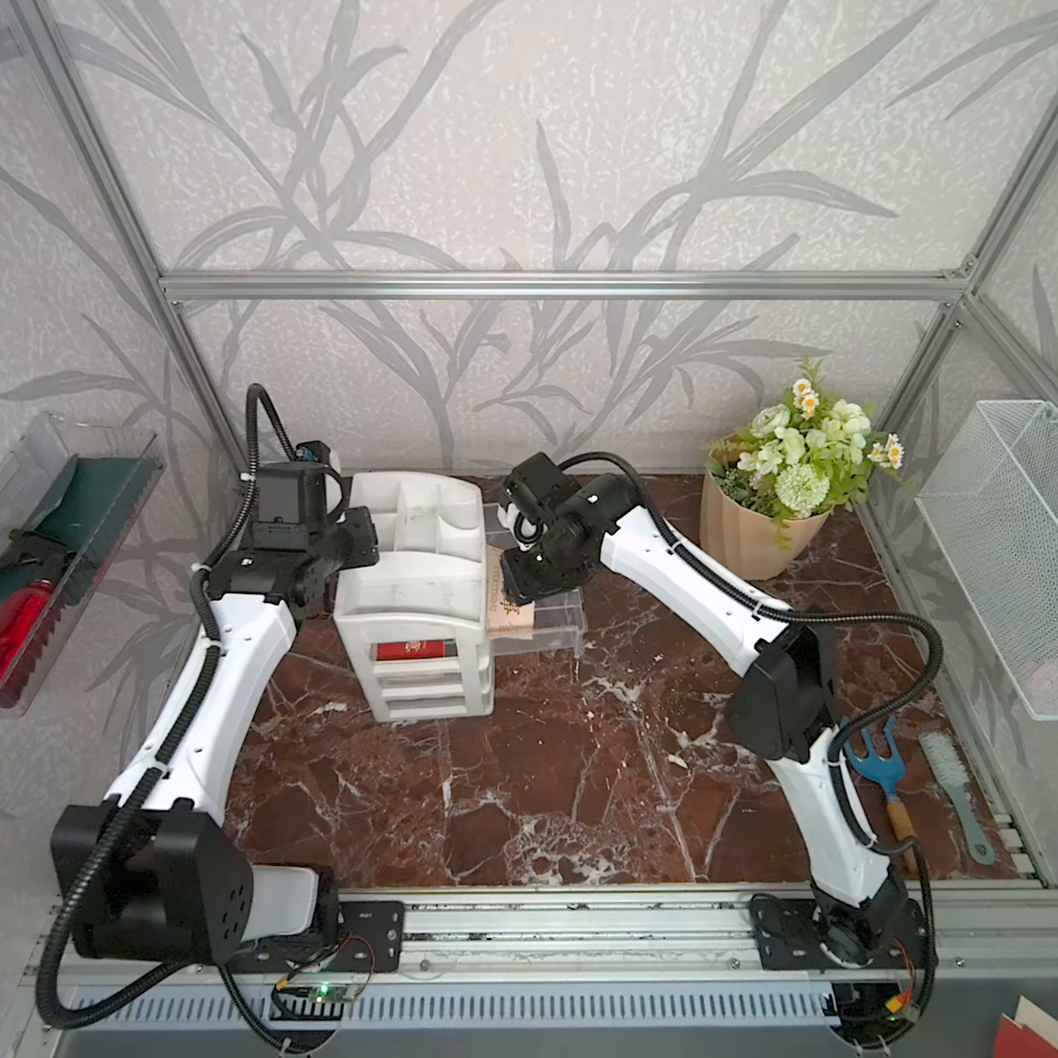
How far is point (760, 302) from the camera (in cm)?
101.3
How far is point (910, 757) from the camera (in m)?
0.890
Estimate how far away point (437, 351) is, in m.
1.073
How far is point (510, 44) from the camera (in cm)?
75.7
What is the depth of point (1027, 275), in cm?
87.7
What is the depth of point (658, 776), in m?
0.876
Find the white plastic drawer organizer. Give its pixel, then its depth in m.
(413, 620), 0.742 m
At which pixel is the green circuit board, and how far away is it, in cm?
(324, 991), 72.1 cm
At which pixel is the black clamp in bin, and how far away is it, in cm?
(53, 557), 66.8 cm
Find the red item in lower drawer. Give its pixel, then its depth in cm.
(399, 650), 90.5 cm
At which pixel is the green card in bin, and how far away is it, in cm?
(83, 512), 74.9 cm
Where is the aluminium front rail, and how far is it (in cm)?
(1048, 936), 76.4 cm
